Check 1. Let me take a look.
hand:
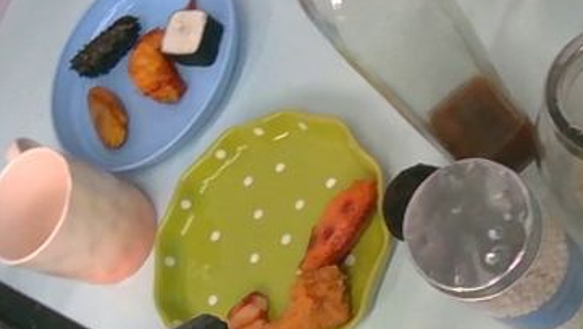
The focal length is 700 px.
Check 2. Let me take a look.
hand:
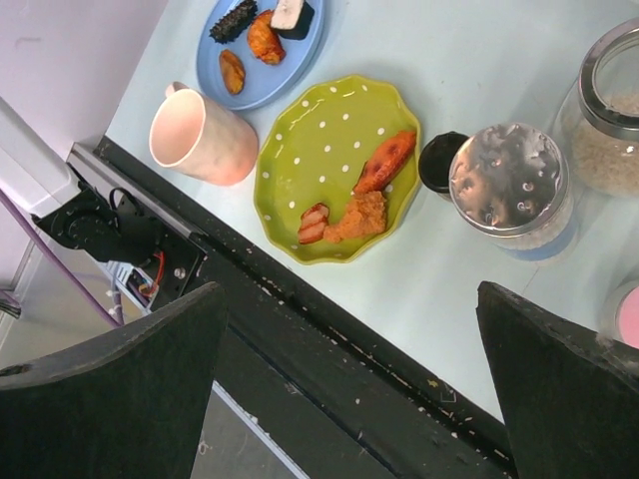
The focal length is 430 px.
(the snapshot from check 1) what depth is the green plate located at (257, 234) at 515 mm
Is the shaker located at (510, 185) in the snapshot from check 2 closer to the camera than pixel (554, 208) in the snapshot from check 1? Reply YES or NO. YES
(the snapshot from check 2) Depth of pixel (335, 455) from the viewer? 386 mm
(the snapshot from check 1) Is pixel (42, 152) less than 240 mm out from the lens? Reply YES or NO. NO
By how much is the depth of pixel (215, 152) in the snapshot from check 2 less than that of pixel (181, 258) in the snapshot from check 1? 77 mm
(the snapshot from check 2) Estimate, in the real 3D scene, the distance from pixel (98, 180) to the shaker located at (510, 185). 672 mm
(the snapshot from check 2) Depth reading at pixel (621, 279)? 291 mm
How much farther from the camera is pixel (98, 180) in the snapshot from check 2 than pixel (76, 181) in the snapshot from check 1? 181 mm
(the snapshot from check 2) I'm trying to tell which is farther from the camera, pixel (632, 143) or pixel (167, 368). Pixel (632, 143)
